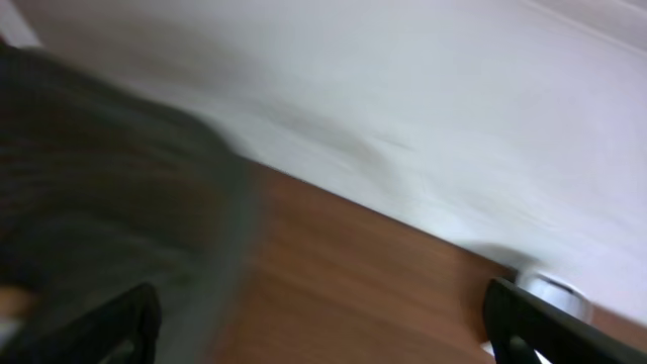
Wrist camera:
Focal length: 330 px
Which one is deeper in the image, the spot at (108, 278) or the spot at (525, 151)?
the spot at (108, 278)
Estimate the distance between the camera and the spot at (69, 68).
51.0cm
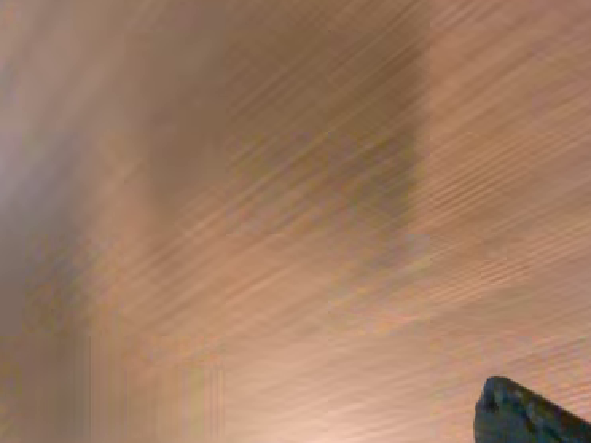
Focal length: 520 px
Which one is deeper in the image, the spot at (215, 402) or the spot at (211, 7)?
the spot at (215, 402)
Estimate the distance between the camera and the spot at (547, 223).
15.8cm
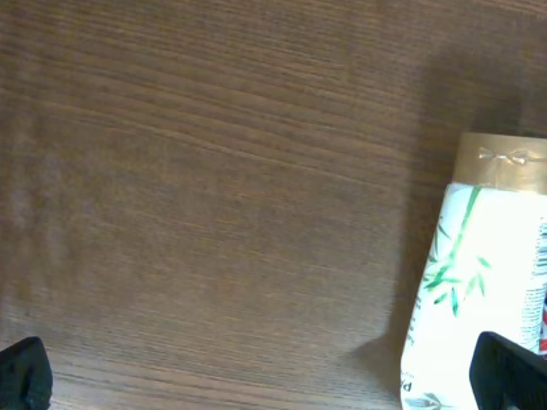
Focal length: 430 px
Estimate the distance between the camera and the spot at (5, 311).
26.3cm
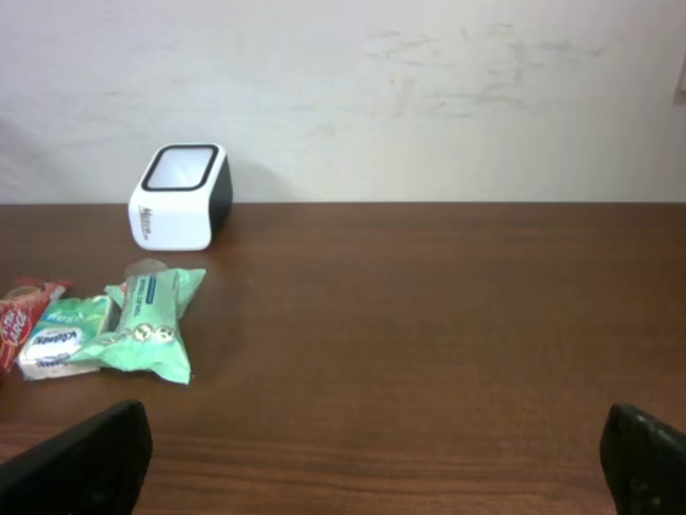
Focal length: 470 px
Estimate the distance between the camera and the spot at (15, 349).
37.9cm
